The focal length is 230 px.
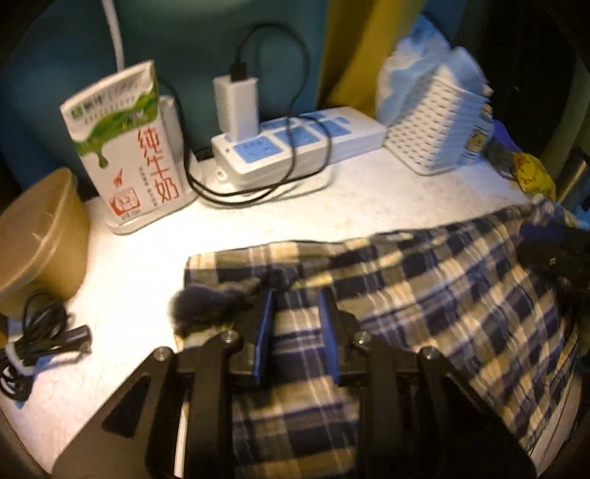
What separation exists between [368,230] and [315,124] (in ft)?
0.409

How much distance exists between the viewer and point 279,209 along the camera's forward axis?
0.585 ft

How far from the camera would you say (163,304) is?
12.5 cm

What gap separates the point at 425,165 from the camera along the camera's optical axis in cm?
21.1

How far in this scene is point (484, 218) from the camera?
16.0cm

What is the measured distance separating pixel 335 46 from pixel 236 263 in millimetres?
231

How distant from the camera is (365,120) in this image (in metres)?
0.234

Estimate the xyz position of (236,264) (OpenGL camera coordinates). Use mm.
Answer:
(-33, -16, -131)

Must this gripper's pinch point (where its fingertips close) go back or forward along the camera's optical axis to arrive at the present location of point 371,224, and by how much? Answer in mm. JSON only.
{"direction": "forward", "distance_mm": 44}

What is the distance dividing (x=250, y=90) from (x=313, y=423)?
0.227m

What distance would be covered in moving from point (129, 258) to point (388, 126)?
0.965 feet

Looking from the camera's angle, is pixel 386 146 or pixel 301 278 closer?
pixel 301 278

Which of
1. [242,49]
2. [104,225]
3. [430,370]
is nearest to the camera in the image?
[430,370]

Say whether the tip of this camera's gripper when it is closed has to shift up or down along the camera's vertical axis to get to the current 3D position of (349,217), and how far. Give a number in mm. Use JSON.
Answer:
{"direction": "up", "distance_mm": 52}

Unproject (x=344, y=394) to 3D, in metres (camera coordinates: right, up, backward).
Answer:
(0.025, -0.076, -0.089)

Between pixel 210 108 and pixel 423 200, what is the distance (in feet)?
0.734

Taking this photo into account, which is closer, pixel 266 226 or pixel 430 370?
pixel 430 370

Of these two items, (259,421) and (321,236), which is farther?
(321,236)

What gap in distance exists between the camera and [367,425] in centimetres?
4.5

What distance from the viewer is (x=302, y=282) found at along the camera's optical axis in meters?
0.130

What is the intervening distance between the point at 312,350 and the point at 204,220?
123mm

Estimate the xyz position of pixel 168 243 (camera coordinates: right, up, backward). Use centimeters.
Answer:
(-9.4, -0.4, -15.2)

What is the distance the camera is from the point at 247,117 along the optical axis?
17.4 cm

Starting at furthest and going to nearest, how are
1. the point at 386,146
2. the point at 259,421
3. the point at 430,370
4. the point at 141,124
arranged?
1. the point at 386,146
2. the point at 141,124
3. the point at 259,421
4. the point at 430,370

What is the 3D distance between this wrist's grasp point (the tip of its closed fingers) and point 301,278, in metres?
0.012

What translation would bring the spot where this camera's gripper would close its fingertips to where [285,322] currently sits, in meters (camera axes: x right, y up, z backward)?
(-0.004, -0.010, 0.016)

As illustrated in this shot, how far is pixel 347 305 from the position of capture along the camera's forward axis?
0.400 ft
